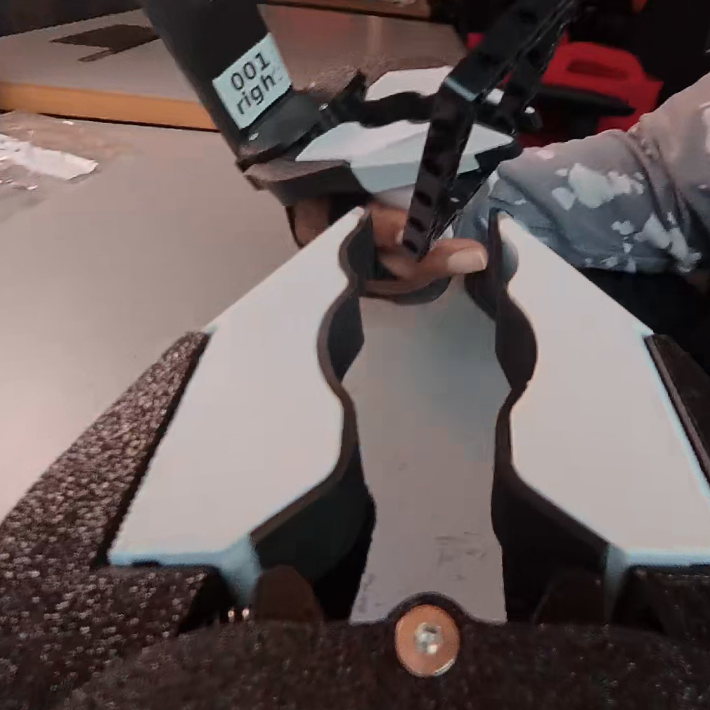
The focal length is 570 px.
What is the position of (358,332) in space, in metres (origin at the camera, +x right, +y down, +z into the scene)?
(0.002, -0.005, 0.108)

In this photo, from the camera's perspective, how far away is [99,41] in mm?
920

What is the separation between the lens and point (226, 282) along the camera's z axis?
16.34 inches

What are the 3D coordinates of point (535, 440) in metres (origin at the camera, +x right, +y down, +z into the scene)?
(0.025, 0.011, 0.076)

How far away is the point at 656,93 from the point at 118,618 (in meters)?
1.148

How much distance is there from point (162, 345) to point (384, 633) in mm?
322

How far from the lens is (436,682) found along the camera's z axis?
2.21 inches

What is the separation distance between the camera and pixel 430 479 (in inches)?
11.01

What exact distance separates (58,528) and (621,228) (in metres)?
0.394

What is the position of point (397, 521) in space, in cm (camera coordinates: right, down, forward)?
(2.2, 7.1, 26.1)

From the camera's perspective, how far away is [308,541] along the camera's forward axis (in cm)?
7.4

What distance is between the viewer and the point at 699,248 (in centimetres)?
38.8

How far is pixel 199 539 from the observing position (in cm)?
7.1

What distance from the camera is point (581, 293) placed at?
99 millimetres

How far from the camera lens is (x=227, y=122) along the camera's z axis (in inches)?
11.04
